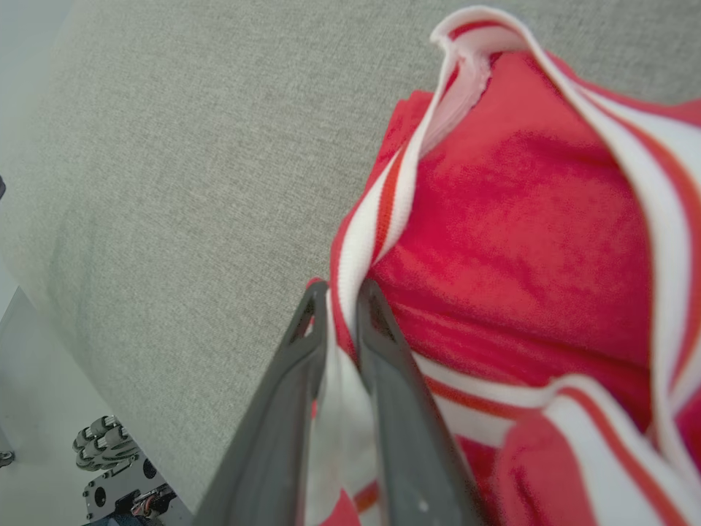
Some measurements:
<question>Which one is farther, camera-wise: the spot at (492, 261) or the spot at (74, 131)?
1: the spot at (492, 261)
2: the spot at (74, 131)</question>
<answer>2</answer>
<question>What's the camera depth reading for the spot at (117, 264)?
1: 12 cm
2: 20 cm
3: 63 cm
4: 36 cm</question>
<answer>2</answer>
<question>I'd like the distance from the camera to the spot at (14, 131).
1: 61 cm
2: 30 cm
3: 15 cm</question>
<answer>2</answer>
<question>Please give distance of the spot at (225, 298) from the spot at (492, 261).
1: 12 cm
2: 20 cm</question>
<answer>1</answer>
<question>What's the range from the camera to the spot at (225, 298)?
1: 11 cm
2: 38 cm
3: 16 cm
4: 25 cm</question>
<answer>3</answer>
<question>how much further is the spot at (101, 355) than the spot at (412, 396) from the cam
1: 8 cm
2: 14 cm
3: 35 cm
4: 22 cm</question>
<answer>2</answer>
